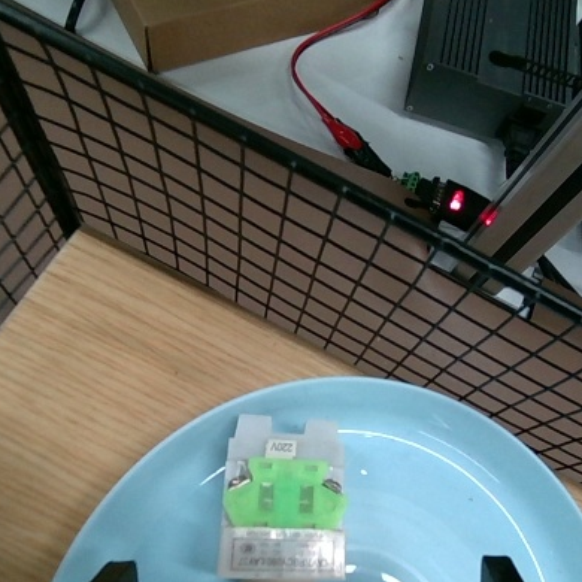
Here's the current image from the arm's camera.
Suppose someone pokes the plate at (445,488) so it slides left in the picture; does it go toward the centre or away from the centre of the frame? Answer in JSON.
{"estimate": "toward the centre"}

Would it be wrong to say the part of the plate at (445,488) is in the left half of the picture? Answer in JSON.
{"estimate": "yes"}

